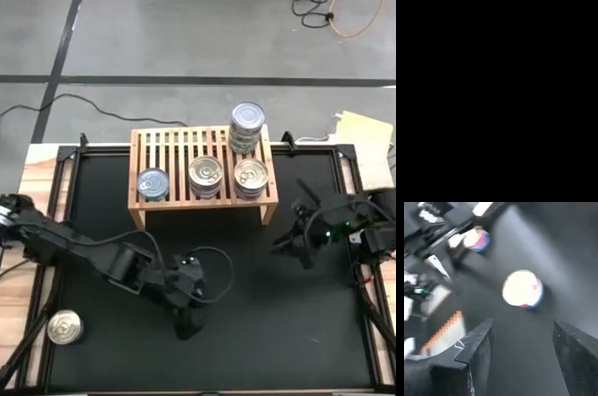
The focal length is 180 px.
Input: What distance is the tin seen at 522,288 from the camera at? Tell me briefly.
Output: About 38.4 centimeters.
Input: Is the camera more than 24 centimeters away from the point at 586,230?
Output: Yes.
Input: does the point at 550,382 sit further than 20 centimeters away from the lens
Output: Yes.
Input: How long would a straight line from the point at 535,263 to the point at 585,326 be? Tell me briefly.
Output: About 20.2 centimeters.
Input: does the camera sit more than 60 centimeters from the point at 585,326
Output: No.
